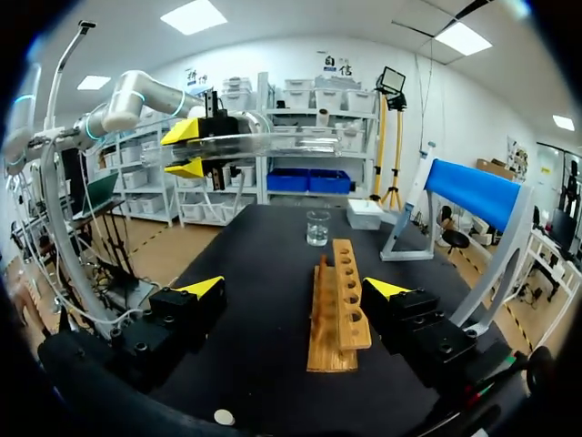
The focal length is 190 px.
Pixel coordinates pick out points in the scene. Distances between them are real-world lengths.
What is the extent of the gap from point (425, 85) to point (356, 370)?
10.098 ft

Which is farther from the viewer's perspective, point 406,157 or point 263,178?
point 406,157

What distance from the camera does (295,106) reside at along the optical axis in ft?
5.762

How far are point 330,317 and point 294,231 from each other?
352 millimetres

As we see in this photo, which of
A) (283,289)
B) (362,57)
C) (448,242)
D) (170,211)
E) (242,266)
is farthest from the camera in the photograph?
(170,211)

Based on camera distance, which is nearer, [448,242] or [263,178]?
[448,242]

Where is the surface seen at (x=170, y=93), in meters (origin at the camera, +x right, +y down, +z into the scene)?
(-0.428, -0.413, 0.460)

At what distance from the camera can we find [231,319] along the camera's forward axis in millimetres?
280

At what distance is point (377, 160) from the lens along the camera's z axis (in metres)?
1.712

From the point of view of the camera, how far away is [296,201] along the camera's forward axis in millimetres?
2282

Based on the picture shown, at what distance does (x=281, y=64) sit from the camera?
193.4 centimetres

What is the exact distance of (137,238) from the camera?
6.347 feet

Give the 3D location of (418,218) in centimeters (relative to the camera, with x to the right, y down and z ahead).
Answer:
(181.0, 6.8, 238.9)

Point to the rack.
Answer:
(336, 305)

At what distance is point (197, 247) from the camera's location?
1872 millimetres

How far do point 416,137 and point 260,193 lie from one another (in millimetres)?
2148

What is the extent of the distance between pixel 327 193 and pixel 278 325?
170.8cm

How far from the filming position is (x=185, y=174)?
0.163m

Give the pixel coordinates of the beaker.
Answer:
[317,228]
